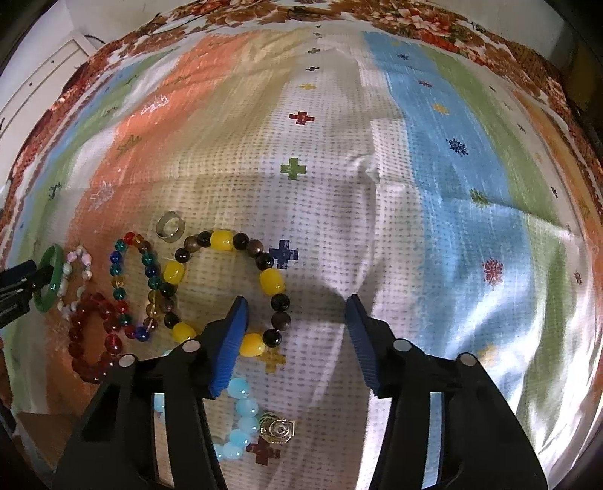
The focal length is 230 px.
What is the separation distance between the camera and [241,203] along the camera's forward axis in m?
0.139

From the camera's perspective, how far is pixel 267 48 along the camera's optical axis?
0.243m

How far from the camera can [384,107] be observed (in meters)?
0.167

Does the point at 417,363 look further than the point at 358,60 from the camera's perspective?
No

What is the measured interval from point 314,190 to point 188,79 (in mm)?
260

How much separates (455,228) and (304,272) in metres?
0.103

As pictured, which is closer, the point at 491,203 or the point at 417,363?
the point at 417,363

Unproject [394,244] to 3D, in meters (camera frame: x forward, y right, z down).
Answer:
(0.126, 0.054, -0.002)

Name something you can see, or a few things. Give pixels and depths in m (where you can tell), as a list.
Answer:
- gold ornament (277,430): 0.092 m
- metal ring (172,224)
- bangle (53,264)
- many-coloured glass bracelet (151,264)
- pale blue bracelet (241,388)

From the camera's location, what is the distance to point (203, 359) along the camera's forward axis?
69mm

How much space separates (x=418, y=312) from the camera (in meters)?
0.112

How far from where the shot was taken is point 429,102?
18.1 cm

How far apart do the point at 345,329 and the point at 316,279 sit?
0.031 m

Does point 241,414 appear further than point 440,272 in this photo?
No

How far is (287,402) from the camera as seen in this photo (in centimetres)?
9.8

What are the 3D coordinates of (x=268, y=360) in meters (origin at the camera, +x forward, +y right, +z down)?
(0.107, -0.016, 0.058)

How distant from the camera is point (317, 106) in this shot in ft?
0.559

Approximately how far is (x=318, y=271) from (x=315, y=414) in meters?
0.077
